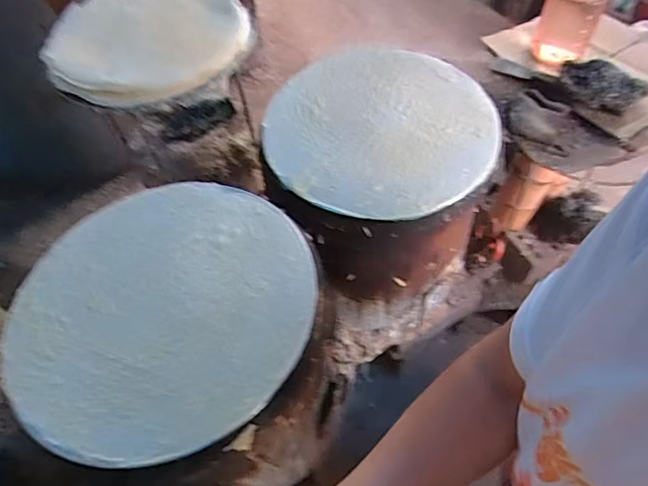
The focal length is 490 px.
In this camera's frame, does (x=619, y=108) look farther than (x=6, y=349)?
Yes

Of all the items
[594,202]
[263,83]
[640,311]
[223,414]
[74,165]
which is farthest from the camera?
[263,83]

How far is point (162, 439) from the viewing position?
51.2 centimetres

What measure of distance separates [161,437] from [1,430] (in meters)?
0.278

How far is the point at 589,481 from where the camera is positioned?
0.879 feet

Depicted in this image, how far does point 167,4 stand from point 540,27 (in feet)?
2.620

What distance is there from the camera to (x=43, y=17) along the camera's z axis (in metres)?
1.628

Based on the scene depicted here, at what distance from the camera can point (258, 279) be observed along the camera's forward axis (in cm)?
61.0

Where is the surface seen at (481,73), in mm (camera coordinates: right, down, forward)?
(330, -356, 1014)

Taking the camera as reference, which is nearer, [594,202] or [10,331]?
[10,331]

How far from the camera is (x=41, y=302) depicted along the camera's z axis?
2.071 ft

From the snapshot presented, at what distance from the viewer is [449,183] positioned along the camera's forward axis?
28.47 inches

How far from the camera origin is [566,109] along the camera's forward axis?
0.915 meters

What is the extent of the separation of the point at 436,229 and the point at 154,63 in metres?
0.624

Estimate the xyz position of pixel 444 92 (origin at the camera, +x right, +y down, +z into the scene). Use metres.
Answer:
(0.205, -0.256, 0.826)

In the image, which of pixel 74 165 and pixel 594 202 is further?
pixel 74 165

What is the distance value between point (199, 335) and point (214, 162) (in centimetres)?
60.1

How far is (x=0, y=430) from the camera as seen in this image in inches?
25.11

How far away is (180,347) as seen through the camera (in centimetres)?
56.4

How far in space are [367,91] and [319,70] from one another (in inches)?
4.33

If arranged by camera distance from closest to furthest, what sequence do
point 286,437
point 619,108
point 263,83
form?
point 286,437
point 619,108
point 263,83

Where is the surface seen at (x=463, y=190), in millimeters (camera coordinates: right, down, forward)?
(206, -78, 716)

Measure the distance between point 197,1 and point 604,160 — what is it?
85.3 cm
